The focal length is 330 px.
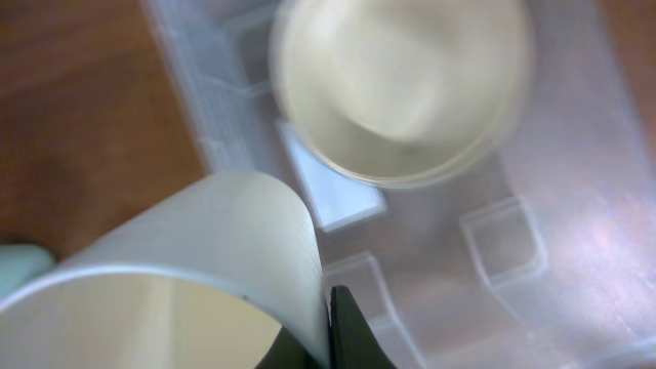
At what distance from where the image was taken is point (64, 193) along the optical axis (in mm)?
369

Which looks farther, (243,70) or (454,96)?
(243,70)

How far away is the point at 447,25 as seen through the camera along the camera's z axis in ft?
1.040

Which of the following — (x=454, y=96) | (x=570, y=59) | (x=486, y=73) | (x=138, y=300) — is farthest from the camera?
(x=570, y=59)

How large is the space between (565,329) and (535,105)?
0.799 feet

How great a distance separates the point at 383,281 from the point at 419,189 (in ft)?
0.350

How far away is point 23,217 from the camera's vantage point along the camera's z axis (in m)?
0.371

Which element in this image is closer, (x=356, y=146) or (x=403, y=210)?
(x=356, y=146)

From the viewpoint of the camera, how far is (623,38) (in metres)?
0.346

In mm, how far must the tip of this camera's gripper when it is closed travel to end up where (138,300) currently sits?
71

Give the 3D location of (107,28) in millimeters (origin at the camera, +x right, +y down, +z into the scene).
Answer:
(-244, -174, 363)

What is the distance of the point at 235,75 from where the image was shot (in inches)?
14.16

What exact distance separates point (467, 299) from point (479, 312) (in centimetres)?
1.8

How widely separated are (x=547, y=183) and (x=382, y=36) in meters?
0.234

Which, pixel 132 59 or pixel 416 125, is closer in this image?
pixel 416 125

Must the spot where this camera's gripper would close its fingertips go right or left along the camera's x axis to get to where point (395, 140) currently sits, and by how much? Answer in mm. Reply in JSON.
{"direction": "right", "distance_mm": 68}

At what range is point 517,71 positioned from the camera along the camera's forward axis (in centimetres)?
27.3

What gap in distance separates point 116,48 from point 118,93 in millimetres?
50

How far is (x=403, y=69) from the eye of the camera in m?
0.338

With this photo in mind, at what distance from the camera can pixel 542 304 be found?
35.5 centimetres

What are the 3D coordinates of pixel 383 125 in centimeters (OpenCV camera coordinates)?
(5.6, -6.1, 34.1)

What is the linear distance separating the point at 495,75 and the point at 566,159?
14.1cm

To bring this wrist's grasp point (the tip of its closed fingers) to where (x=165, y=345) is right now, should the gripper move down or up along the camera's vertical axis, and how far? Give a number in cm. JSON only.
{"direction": "down", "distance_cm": 2.6}

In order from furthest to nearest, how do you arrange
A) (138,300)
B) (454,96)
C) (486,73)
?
(454,96)
(486,73)
(138,300)

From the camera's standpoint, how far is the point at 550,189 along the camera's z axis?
35.2cm

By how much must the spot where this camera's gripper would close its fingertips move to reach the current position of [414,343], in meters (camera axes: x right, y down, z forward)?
(0.095, 0.139, 0.265)

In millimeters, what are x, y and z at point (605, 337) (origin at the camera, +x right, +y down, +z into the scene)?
(298, 164, 354)
